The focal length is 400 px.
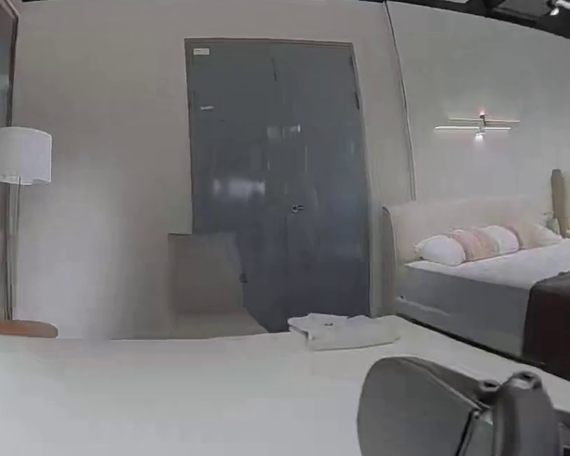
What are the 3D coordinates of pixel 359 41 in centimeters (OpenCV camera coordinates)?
(72.6, -156.9, 328.1)

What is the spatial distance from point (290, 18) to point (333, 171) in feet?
4.32

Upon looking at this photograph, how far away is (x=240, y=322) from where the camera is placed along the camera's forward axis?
1869 millimetres

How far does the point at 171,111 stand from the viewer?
2.81 m

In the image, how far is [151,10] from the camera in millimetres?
2749

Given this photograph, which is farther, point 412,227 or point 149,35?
point 412,227

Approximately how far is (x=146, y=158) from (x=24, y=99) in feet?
3.55

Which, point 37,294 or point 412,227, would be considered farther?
point 412,227

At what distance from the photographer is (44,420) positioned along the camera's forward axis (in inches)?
26.19

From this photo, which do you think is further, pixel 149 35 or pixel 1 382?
pixel 149 35

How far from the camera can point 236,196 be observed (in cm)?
298.4

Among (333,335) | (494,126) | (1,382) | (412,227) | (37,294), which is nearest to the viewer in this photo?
(1,382)

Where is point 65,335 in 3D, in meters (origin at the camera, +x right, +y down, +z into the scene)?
(-1.530, 0.835, 2.568)

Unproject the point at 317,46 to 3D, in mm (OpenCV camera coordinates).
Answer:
(336, -1481, 3165)

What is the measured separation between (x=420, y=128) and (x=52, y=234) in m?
3.14

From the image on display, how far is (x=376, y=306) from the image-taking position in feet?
10.97

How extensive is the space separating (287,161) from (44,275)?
6.601 ft

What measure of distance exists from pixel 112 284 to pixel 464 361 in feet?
7.81

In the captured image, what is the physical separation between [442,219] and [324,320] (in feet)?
7.16

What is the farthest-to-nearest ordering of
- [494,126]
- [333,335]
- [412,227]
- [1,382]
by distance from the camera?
[494,126] > [412,227] > [333,335] > [1,382]

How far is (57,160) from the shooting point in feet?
8.36

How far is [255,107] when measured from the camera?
9.897 feet

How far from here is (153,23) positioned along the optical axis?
9.038ft
